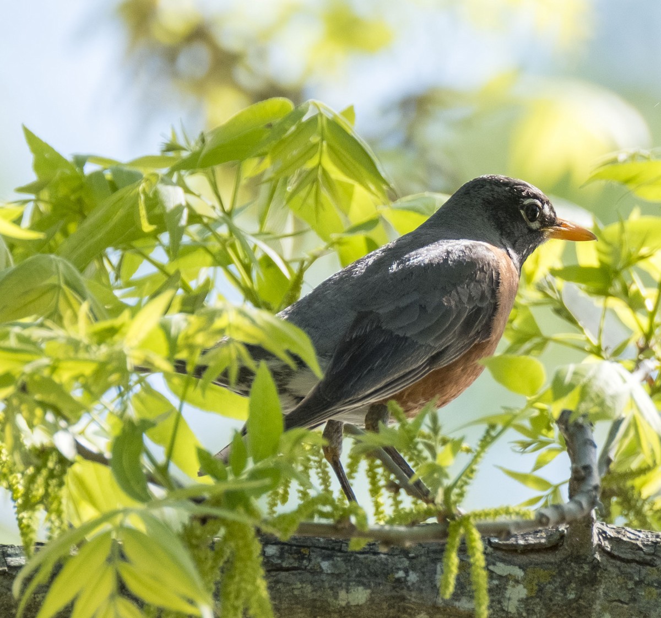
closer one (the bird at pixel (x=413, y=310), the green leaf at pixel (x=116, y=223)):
The green leaf
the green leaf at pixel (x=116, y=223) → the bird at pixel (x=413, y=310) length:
15.7 cm
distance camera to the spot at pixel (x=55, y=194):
44.1 cm
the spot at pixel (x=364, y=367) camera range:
48.2 cm
